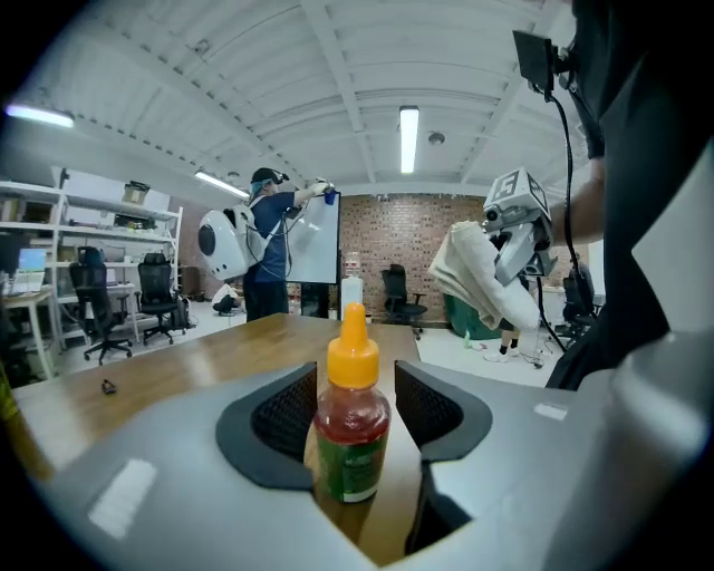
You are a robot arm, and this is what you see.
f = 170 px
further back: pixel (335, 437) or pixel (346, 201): Pixel (346, 201)
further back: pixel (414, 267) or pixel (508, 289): Pixel (414, 267)
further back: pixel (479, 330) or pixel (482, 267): Pixel (479, 330)
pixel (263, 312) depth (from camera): 1.048 metres
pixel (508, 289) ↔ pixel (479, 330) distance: 2.816 metres
